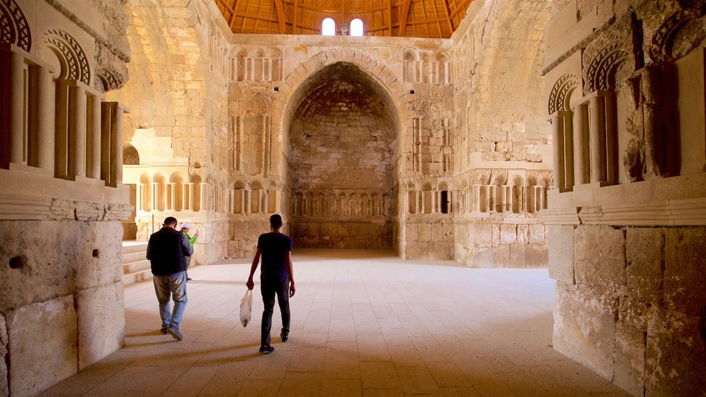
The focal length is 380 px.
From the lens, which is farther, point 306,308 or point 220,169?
point 220,169

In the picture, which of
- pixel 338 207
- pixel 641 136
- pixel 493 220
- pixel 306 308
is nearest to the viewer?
pixel 641 136

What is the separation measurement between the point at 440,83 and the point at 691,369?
12.8m

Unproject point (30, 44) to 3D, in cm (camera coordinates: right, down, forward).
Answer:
(-286, -137, 340)

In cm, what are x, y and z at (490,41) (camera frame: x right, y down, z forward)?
(413, -471, 1149)

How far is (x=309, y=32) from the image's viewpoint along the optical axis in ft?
57.5

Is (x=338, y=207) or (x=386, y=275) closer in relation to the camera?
(x=386, y=275)

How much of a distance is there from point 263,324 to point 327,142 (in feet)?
48.9

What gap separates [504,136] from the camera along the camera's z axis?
12.4 m

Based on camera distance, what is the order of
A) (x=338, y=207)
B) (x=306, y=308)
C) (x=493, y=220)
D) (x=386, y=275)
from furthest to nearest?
(x=338, y=207) > (x=493, y=220) > (x=386, y=275) > (x=306, y=308)

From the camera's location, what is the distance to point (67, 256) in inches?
148

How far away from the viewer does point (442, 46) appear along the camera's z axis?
14.4 meters

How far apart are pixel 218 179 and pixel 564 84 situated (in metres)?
11.1

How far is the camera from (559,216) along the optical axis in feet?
14.9

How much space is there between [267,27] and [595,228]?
53.6 feet

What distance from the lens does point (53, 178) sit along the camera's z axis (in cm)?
360

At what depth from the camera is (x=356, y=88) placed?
17094 millimetres

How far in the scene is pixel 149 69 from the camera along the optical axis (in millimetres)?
11836

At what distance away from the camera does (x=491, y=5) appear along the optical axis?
11148 mm

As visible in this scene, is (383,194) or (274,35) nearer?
(274,35)

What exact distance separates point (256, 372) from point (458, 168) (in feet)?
37.5

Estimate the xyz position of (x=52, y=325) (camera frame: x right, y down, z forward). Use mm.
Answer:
(-2762, 1168, 3516)

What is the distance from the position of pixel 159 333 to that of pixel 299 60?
11.6 meters
